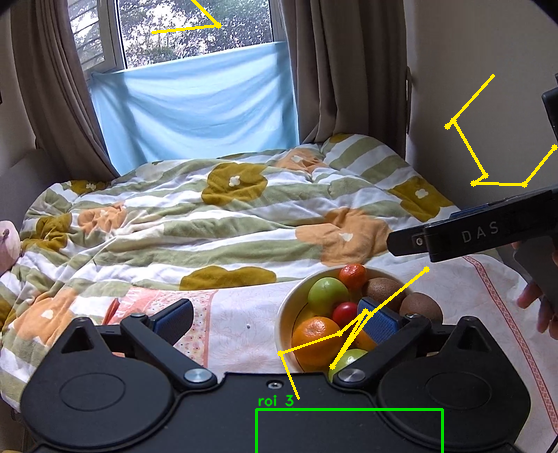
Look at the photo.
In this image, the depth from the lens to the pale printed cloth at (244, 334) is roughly thirty-three centimetres.
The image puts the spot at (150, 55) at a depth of one hundred six centimetres.
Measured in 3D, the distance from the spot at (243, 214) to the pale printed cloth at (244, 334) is fifty-five centimetres.
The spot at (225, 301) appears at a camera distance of thirty-eight centimetres.
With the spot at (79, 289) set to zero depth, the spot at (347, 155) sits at forty centimetres.
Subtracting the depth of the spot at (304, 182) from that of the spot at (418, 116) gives twenty-one centimetres.
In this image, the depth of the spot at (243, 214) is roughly eighty-four centimetres.
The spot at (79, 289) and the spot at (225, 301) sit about sixty-four centimetres from each other.
